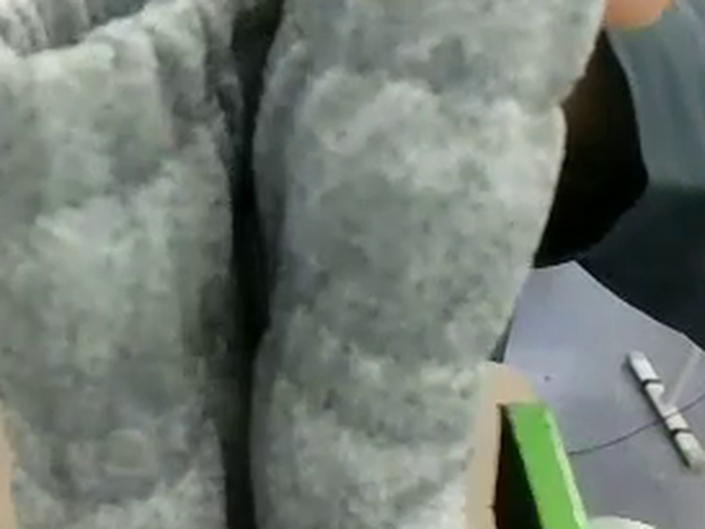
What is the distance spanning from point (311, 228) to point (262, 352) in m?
0.015

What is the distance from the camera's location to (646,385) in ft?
8.473

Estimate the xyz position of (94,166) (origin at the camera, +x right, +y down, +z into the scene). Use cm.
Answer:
(-1.7, -0.6, 6.1)

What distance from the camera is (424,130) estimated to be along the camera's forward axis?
0.061 m

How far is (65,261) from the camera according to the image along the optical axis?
0.062 meters

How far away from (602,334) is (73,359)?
289.5cm

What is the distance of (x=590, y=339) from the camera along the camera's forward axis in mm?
2783

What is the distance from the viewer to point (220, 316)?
2.86 inches

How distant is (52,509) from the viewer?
72 millimetres

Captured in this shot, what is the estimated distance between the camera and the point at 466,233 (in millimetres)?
63

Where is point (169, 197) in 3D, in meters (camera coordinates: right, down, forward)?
(-0.013, -0.005, 0.066)

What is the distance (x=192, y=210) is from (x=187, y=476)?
0.022m

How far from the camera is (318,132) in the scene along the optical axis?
6.4cm

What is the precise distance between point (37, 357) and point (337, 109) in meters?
0.028

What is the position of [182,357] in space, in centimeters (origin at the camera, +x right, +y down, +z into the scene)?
(-1.3, 0.7, 7.0)

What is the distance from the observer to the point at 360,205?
0.063m
